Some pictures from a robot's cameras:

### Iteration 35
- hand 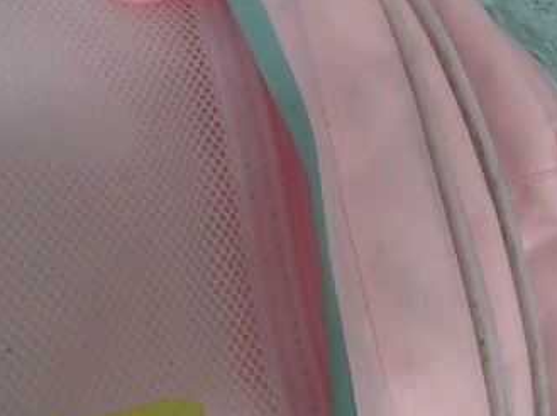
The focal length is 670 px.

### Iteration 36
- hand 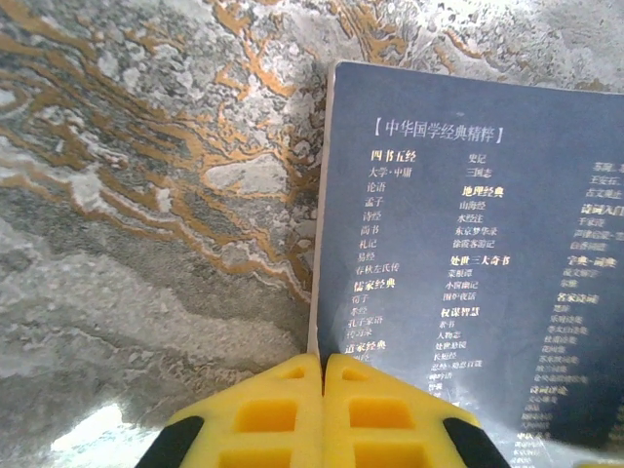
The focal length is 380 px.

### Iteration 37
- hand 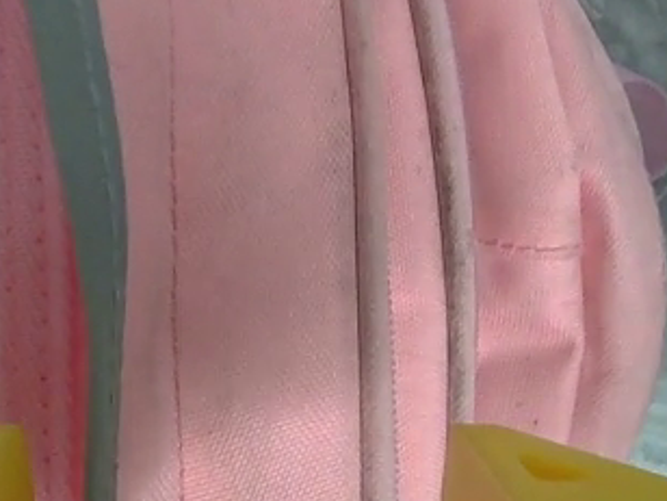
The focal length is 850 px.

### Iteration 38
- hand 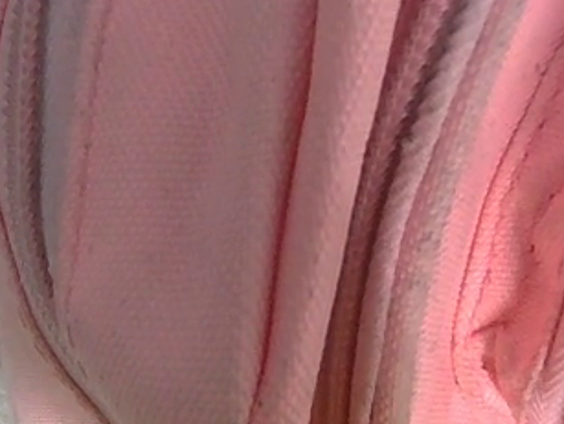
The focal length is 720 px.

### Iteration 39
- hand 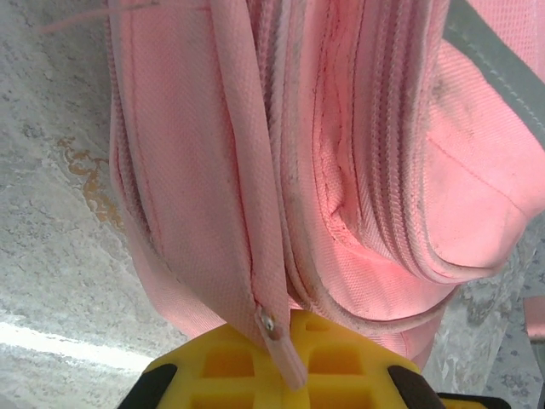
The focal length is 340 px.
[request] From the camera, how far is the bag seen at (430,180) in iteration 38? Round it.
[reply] 8 centimeters
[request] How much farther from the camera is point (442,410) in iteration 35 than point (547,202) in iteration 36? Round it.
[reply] 7 centimeters
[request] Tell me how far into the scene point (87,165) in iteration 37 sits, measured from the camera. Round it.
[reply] 9 centimeters
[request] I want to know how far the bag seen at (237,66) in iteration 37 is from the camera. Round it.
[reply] 12 centimeters
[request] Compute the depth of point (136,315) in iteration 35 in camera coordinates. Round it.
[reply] 16 centimeters
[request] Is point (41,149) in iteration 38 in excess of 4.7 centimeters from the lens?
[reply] yes
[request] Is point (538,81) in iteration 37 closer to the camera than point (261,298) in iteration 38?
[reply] no
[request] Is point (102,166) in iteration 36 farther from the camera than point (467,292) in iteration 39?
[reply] no
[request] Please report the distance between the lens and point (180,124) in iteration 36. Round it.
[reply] 7 centimeters
